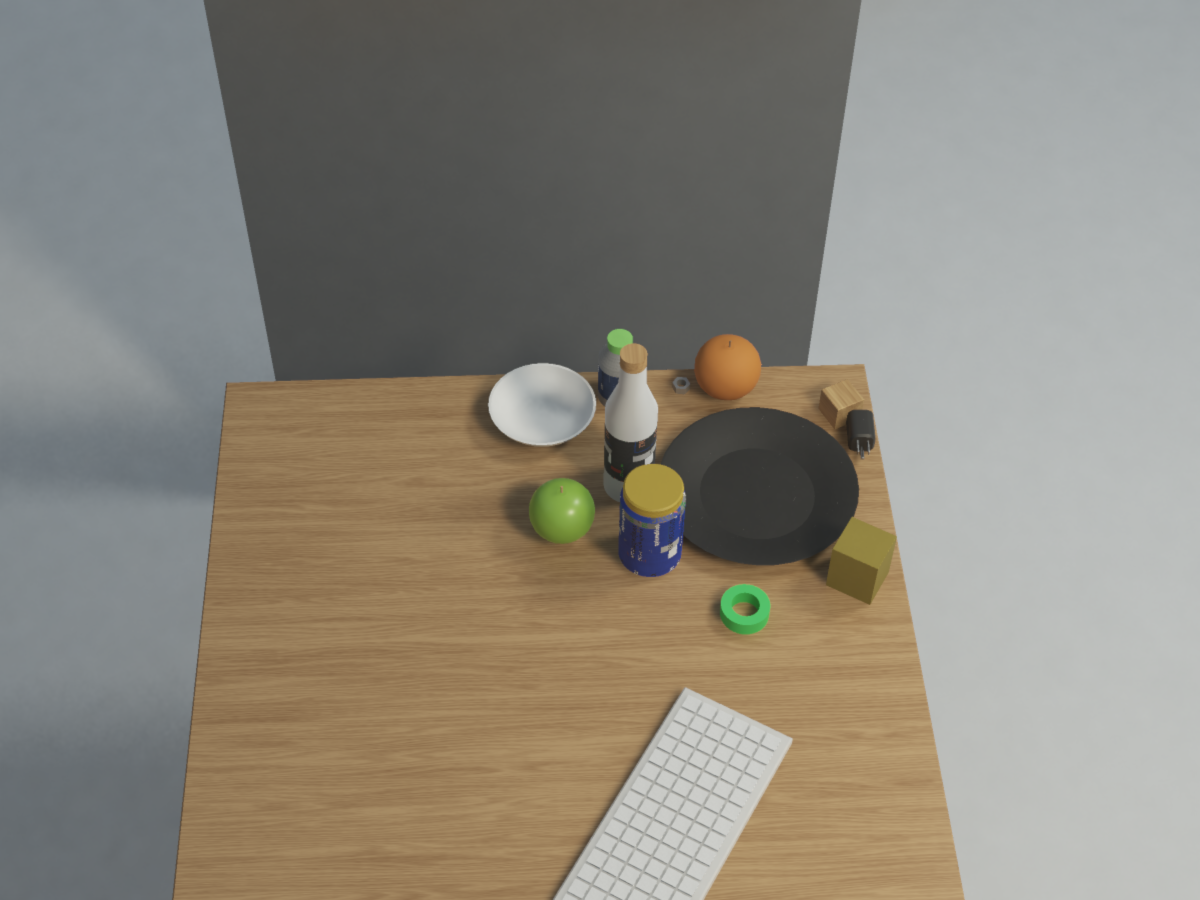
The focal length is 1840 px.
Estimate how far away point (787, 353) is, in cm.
282.8
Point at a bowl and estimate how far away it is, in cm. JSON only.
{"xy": [542, 404], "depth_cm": 226.2}
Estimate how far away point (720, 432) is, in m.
2.23
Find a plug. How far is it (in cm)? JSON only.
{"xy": [860, 431], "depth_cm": 220.4}
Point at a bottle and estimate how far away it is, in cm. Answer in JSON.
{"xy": [629, 421], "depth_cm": 206.0}
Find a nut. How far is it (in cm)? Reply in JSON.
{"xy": [681, 382], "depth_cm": 228.7}
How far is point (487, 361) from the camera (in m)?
2.81
